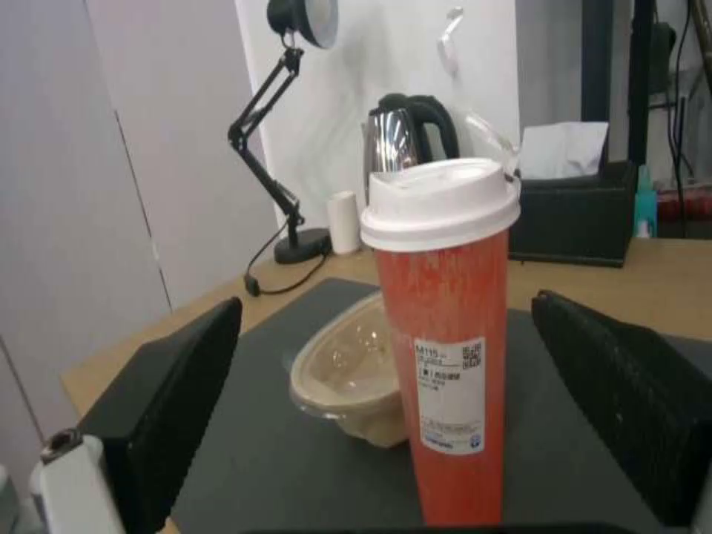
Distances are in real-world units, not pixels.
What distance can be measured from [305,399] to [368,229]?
14.6 centimetres

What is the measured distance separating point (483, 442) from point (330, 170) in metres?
0.904

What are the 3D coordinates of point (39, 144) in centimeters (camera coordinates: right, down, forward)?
(-86.3, -24.9, 96.9)

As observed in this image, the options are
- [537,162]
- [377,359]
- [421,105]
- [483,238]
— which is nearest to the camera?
[483,238]

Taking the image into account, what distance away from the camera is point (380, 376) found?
378 millimetres

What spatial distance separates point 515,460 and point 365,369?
154 mm

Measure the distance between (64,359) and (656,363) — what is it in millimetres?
1363

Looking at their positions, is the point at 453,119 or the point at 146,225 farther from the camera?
the point at 146,225

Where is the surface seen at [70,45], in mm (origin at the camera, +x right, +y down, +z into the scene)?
(-785, -454, 976)

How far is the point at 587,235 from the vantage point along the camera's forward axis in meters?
0.542

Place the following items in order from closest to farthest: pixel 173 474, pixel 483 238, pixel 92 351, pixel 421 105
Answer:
1. pixel 173 474
2. pixel 483 238
3. pixel 421 105
4. pixel 92 351

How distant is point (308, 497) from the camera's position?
1.005ft

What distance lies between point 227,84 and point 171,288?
54.0 centimetres

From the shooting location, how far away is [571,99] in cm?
77.4

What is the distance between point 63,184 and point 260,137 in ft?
1.873

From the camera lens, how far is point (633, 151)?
3.598 feet

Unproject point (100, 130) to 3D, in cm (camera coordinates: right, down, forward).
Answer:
(-74.6, -29.5, 103.5)

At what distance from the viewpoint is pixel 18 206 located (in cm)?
96.1

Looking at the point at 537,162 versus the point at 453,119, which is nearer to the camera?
the point at 537,162

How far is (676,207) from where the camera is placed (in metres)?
0.936

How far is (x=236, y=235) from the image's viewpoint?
1.272 meters

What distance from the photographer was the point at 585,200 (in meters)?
0.528

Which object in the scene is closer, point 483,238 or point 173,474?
point 173,474
